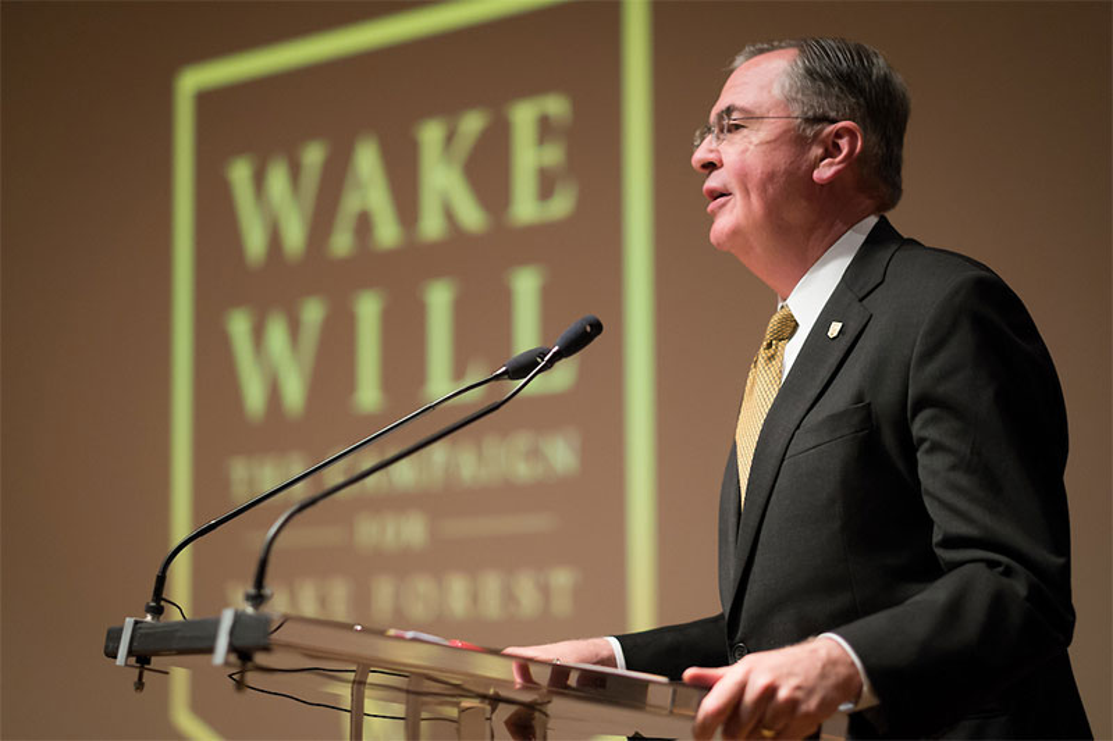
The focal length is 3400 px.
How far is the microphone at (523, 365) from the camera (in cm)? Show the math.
Edges: (504, 378), (548, 347)
Actual span across the line of sight ≈ 5.4 cm
Span in pixels = √((548 − 504)² + (378 − 347)²) = 54 px
Distance from the camera = focal length × actual span ÷ span in pixels = 3400 × 5.4 ÷ 54 = 340.0 cm
